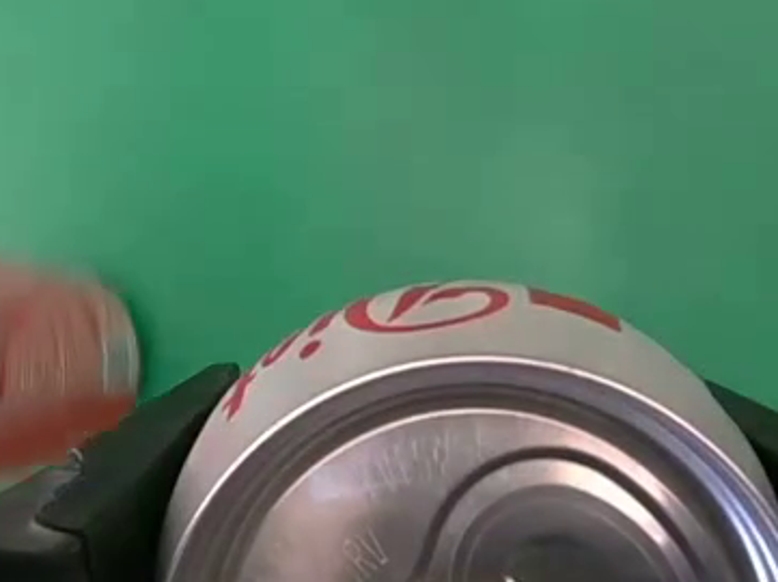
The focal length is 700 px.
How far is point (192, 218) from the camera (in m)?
0.22
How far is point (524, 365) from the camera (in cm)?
8.1
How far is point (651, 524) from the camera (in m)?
0.08
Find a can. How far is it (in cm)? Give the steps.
Location: (470, 486)
Edge pixels: (184, 467), (759, 467)
Size in the image = 759 - 184 = 575 px
Actual size ≈ 6.3 cm
Depth = focal length × actual size / size in the image = 700 × 6.3 / 575 = 7.7 cm
